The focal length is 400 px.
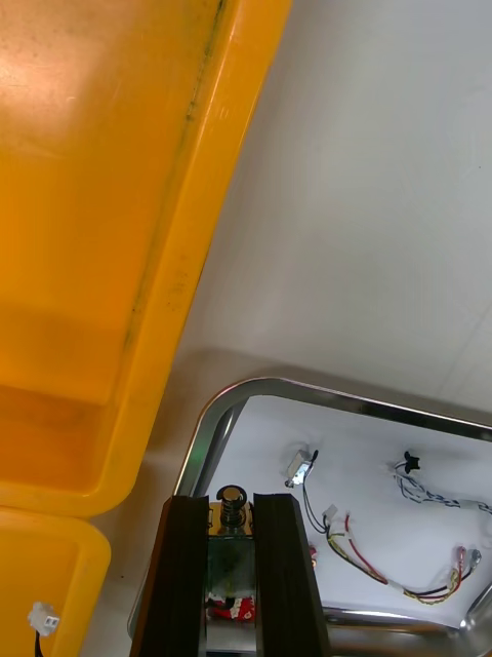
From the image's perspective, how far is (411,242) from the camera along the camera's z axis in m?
0.237

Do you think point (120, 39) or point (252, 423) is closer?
point (120, 39)

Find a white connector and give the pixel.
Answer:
[42, 617]

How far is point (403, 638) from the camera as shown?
0.369 metres

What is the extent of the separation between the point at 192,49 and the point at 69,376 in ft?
0.612

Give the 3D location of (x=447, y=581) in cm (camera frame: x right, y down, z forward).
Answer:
(19.5, 24.2, 36.7)

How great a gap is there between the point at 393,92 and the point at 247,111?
0.111 m

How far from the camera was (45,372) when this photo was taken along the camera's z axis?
23.8 centimetres

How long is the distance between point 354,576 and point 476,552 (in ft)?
0.372

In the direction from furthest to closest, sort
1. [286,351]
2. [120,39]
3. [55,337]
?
1. [286,351]
2. [55,337]
3. [120,39]

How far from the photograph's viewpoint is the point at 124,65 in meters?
0.184

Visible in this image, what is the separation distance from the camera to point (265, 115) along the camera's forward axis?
20.2 centimetres

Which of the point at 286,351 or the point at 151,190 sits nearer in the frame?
the point at 151,190

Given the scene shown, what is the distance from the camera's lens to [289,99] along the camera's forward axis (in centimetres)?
20.0

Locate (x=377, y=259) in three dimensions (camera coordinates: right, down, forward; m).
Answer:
(0.084, -0.035, 0.238)

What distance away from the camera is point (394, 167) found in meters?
0.219

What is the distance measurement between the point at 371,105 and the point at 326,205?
5.4 cm

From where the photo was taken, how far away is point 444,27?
0.195m
